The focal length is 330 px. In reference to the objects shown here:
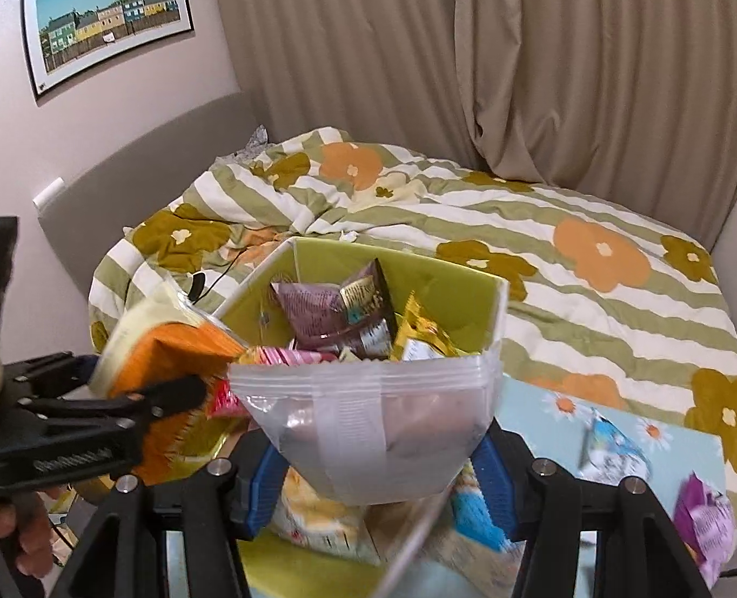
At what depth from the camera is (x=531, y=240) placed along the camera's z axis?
78.3 centimetres

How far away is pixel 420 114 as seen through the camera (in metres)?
1.17

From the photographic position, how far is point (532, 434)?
0.983 feet

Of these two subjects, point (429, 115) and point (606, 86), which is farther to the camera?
point (429, 115)

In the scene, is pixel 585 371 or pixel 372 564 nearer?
pixel 372 564

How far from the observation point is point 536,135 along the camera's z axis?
3.142ft

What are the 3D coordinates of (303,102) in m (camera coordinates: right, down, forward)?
(-0.291, -0.878, 1.272)

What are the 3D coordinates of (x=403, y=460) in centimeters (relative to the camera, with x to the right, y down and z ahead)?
(0.9, 4.4, 8.2)

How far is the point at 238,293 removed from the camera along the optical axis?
32.7 cm

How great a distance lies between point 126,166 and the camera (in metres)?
0.89

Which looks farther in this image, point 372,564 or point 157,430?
point 372,564

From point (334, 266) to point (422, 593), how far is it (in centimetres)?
35.4

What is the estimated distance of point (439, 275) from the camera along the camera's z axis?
32.3 centimetres

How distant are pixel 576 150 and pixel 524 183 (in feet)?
0.83

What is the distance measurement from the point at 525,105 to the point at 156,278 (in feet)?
4.21

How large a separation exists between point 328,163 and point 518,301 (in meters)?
0.80

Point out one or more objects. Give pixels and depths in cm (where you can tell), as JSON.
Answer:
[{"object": "striped flowered quilt", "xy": [540, 230], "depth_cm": 79.6}, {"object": "clear plastic snack packet", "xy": [367, 425]}, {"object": "light blue daisy tablecloth", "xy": [664, 446]}]

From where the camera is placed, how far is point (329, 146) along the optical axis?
111.0cm
